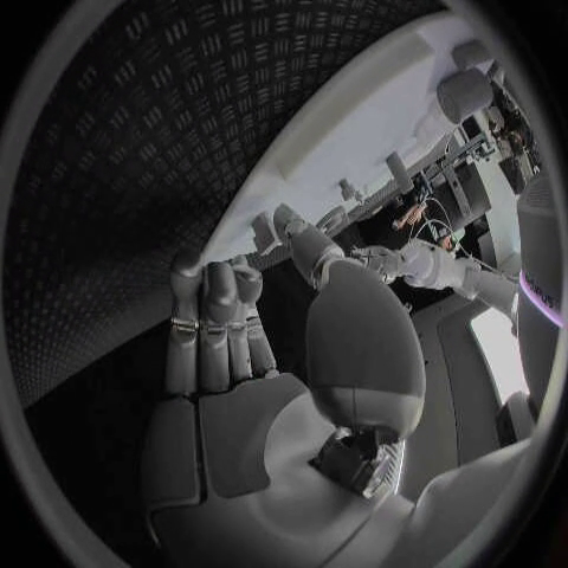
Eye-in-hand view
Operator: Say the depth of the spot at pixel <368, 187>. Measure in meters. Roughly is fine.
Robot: approximately 0.23 meters
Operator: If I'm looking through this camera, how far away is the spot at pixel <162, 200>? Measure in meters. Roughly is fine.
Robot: approximately 0.06 meters
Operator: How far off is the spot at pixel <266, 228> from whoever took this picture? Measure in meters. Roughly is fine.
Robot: approximately 0.13 meters
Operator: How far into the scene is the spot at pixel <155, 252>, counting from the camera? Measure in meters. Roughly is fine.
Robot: approximately 0.09 meters
